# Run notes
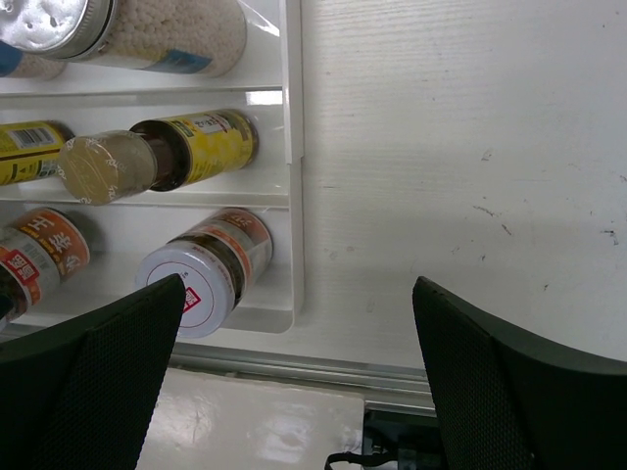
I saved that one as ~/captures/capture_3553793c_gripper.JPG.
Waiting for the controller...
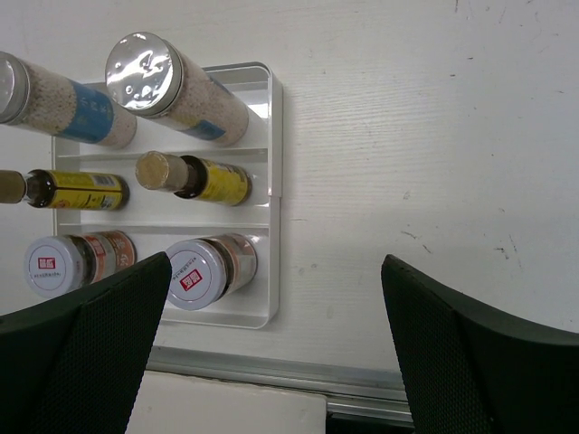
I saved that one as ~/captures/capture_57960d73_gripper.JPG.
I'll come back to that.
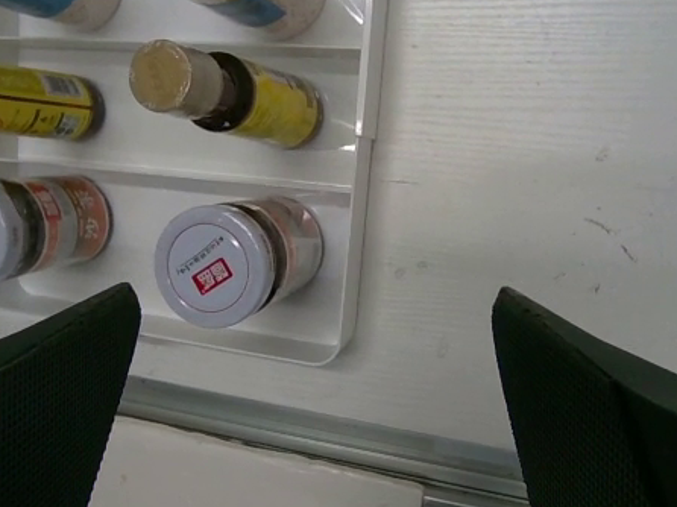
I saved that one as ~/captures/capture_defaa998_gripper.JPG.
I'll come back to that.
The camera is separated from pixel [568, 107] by 33.0 cm.
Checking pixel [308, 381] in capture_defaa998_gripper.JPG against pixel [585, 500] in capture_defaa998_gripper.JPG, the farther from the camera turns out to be pixel [308, 381] in capture_defaa998_gripper.JPG.
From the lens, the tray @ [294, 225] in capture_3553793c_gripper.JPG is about 28.2 cm away.
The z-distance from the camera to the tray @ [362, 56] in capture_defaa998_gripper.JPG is 31.7 cm.
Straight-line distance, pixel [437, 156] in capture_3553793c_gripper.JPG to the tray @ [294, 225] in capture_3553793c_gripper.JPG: 11.3 cm.
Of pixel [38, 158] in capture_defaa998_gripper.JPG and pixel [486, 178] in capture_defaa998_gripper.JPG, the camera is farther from pixel [38, 158] in capture_defaa998_gripper.JPG.
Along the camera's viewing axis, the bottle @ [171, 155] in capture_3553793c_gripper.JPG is 18.4 cm out.
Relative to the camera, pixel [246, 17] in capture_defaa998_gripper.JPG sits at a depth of 30.7 cm.
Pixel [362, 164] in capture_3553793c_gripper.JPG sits 28.3 cm from the camera.
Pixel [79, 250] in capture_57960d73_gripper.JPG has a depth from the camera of 34.8 cm.
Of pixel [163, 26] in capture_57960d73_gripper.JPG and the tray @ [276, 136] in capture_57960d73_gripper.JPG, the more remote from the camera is pixel [163, 26] in capture_57960d73_gripper.JPG.
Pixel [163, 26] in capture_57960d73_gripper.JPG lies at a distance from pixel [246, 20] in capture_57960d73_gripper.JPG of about 10.6 cm.
